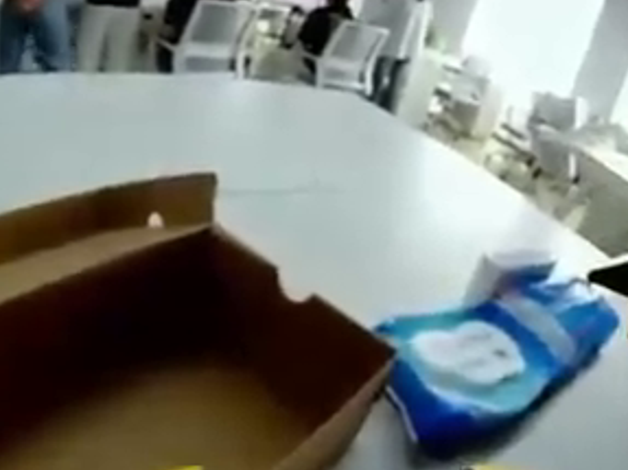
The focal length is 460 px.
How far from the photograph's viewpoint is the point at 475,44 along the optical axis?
5259mm

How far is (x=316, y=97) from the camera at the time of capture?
1115mm

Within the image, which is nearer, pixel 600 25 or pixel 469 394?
pixel 469 394

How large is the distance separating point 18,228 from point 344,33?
3.05 m

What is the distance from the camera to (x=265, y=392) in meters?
0.30

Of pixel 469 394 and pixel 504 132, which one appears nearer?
pixel 469 394

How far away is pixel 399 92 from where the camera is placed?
3.71 metres

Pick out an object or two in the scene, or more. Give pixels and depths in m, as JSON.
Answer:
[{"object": "white tabotop", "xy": [346, 208], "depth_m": 0.598}, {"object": "large white table", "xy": [281, 186], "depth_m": 0.603}, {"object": "blue soft pack", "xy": [495, 361], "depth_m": 0.330}]

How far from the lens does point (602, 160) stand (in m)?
2.18

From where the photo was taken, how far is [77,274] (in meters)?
0.23

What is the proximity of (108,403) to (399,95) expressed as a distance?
3.80m

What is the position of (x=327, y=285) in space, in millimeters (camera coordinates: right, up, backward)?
(12, -48, -439)

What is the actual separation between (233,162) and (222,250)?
0.36 metres

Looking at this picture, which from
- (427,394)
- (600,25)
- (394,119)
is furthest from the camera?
(600,25)

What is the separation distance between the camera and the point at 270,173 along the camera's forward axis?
63.3 cm

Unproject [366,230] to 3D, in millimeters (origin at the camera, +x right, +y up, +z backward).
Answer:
(63, 6, -554)

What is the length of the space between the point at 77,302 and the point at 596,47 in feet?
18.14

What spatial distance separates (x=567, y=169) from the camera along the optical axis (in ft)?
10.82
